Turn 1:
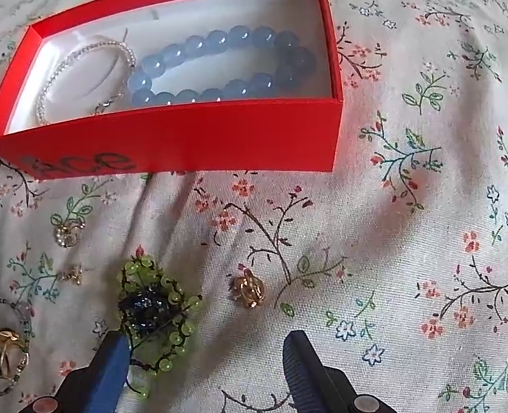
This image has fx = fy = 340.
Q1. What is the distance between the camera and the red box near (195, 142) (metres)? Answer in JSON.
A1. {"answer_m": 0.146}

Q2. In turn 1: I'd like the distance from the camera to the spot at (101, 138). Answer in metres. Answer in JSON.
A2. {"answer_m": 0.142}

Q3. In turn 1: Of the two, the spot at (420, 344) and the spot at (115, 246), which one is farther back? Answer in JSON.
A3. {"answer": "spot at (115, 246)"}

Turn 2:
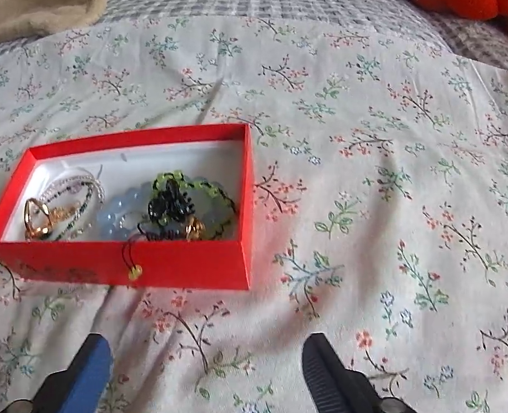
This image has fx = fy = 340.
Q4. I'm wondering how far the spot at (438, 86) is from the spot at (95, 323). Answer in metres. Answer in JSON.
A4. {"answer_m": 0.437}

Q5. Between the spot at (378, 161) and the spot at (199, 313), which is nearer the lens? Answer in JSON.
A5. {"answer": "spot at (199, 313)"}

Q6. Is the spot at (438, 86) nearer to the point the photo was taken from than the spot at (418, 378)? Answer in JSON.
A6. {"answer": false}

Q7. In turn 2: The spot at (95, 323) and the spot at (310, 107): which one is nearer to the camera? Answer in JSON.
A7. {"answer": "spot at (95, 323)"}

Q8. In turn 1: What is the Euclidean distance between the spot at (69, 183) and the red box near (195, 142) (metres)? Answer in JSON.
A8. {"answer_m": 0.095}

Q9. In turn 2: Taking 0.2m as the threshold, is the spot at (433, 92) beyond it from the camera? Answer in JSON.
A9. {"answer": true}

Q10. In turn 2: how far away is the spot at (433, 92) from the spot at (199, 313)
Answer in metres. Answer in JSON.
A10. {"answer_m": 0.366}

